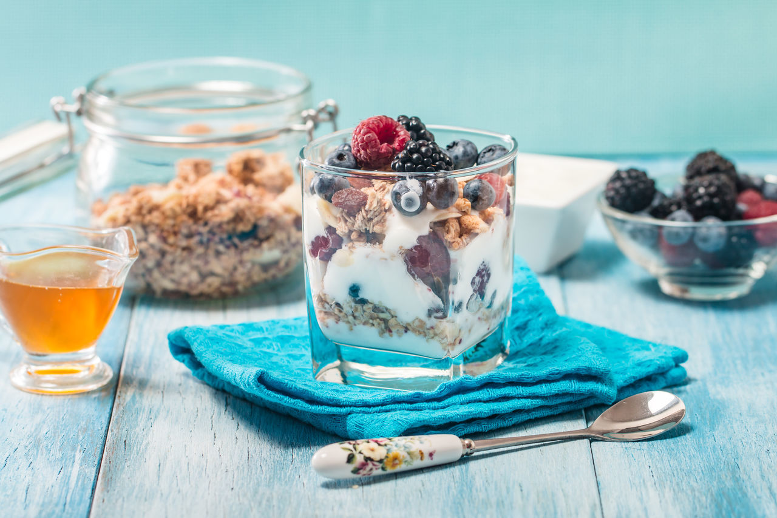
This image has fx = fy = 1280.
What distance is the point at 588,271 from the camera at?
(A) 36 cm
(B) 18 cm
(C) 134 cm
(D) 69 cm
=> D
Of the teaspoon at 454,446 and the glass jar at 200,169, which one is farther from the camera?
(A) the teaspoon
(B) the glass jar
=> B
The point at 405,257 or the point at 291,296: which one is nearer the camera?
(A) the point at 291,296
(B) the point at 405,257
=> B
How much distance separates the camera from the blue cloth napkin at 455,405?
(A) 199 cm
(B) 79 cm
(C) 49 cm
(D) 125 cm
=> C
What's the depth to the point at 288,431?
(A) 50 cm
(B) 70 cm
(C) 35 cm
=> A
